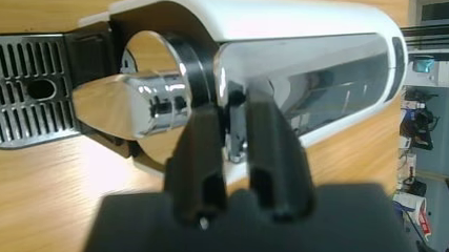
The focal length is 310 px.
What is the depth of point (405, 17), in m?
0.866
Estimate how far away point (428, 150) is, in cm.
265.9
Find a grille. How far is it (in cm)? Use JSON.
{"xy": [9, 79], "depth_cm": 22.8}
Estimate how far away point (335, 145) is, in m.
0.672
